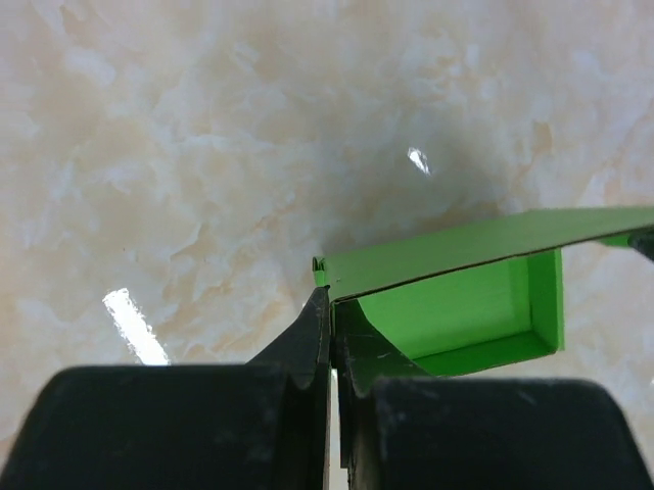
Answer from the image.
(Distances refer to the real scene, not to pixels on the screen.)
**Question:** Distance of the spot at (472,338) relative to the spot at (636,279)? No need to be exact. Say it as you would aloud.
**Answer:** twelve centimetres

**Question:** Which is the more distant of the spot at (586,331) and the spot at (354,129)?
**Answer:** the spot at (586,331)

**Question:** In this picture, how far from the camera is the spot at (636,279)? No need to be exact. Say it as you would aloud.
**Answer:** twenty-six centimetres

